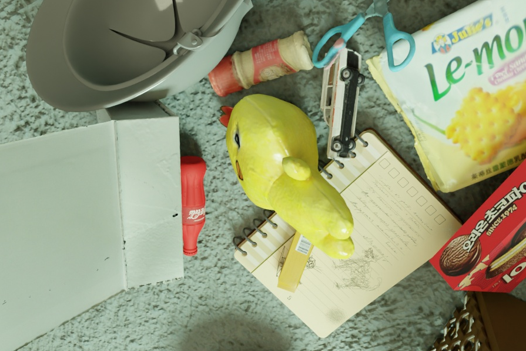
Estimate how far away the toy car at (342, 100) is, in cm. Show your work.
Edge pixels: (348, 48), (339, 167)
Real size: about 12.2 cm
Apparent size = sqrt((348 - 339)^2 + (167 - 48)^2) = 119 px
Focal length: about 540 px
Depth = focal length * real size / apparent size = 540 * 12.2 / 119 = 55.4 cm
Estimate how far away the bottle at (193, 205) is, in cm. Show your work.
Edge pixels: (193, 156), (193, 255)
Real size: about 11.6 cm
Apparent size = 255 - 156 = 99 px
Depth = focal length * real size / apparent size = 540 * 11.6 / 99 = 63.3 cm
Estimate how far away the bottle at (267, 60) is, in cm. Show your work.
Edge pixels: (209, 82), (311, 48)
Real size: about 11.1 cm
Apparent size = sqrt((311 - 209)^2 + (82 - 48)^2) = 108 px
Depth = focal length * real size / apparent size = 540 * 11.1 / 108 = 55.5 cm
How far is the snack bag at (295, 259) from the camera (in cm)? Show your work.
Edge pixels: (304, 237), (283, 289)
Real size: about 6.3 cm
Apparent size = sqrt((304 - 283)^2 + (289 - 237)^2) = 56 px
Depth = focal length * real size / apparent size = 540 * 6.3 / 56 = 60.8 cm
